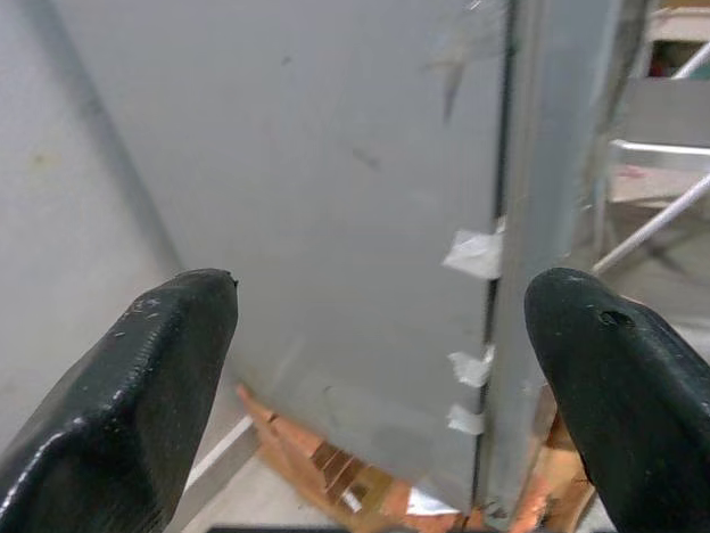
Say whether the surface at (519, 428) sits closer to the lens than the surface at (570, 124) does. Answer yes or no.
No
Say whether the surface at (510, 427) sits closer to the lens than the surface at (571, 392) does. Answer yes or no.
No
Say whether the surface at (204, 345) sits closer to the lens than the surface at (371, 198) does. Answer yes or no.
Yes
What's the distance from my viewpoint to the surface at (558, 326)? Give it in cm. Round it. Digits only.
9
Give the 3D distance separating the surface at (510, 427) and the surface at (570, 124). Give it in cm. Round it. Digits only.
28
